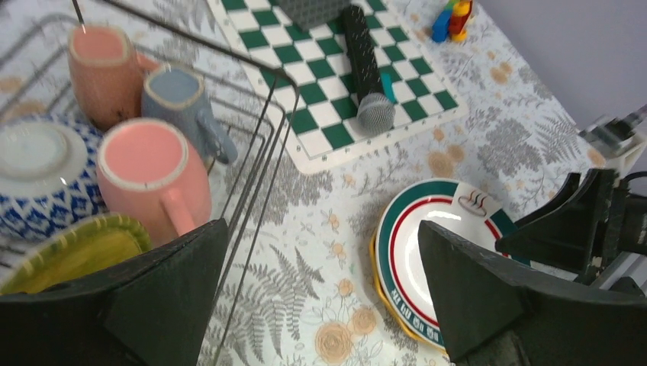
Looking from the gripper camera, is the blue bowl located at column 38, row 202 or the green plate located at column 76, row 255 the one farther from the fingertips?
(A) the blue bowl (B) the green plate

A

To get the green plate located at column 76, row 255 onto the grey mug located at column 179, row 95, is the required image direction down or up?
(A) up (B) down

A

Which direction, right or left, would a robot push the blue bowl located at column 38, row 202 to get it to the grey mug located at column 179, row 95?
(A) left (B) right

B

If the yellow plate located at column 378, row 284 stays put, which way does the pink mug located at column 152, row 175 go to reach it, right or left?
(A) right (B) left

A

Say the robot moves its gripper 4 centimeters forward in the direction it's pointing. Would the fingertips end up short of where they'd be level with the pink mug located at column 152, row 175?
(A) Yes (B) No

A

